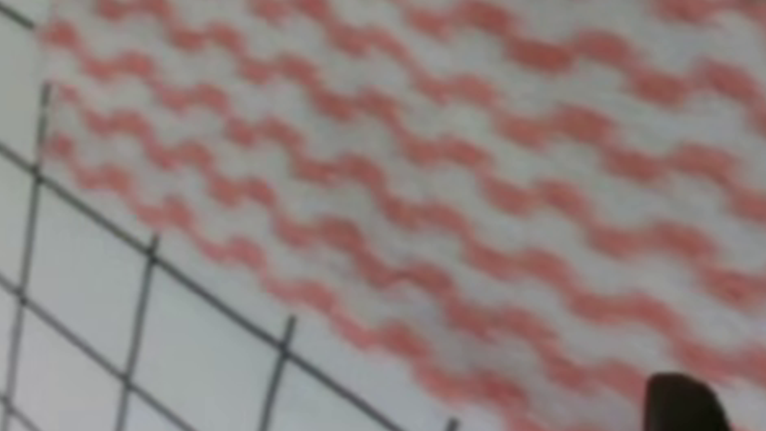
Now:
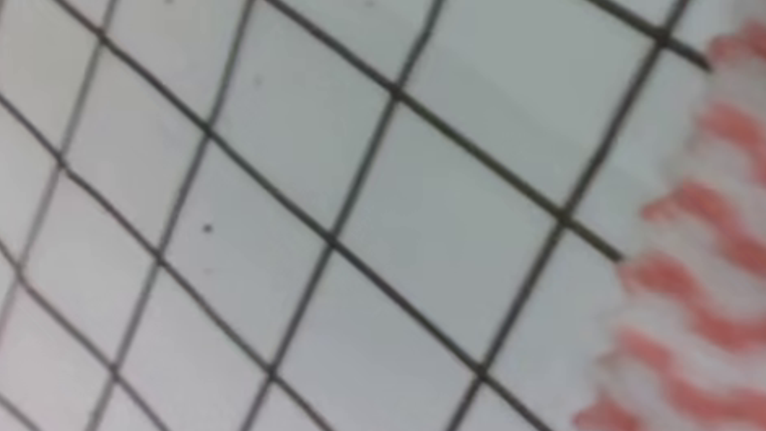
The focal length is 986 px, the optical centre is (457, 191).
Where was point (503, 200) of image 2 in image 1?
[15, 28]
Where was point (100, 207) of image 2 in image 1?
out of view
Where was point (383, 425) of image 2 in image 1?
out of view
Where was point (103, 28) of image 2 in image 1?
out of view
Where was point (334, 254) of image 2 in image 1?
out of view
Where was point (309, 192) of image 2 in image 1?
out of view
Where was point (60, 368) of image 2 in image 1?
out of view
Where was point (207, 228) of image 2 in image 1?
out of view
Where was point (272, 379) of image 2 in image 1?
out of view
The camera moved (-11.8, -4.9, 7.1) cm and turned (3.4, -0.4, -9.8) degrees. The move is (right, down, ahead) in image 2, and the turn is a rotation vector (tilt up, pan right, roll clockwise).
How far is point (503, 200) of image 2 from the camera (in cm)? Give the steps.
Same point in image 1: (15, 28)
Lens distortion: small
With the camera's turn undone = (15, 28) rotated by (-3.4, 0.4, 9.8) degrees = (56, 17)
Disparity in x = 56 - 503 = -447 px
Pixels from centre = 56 - 457 = -401 px
Depth = (focal length · move right - pixels from centre · move ahead) / disparity = (986 · (-11.8) - (-401) · 7.1) / (-447) = (-11634.8 - (-2847.1)) / (-447) = -8787.7 / (-447) = 19.7 cm
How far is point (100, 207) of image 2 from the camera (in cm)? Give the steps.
Same point in image 1: out of view, so can't triangulate
Depth by eye ≈ 27.1 cm
